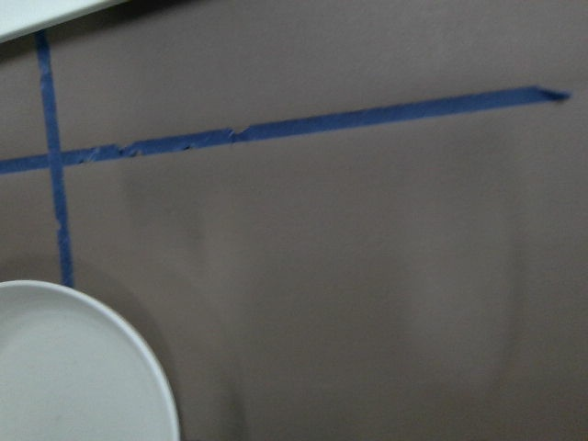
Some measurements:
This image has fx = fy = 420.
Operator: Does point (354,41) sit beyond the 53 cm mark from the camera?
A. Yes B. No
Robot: B
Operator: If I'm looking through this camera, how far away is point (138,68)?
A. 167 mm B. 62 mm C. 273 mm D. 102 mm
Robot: C
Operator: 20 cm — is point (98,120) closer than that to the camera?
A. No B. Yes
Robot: A
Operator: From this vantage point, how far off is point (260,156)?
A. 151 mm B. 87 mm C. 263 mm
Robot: C
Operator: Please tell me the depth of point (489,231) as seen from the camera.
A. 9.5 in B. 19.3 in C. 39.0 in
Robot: A
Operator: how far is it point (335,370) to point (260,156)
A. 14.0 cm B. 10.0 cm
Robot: A
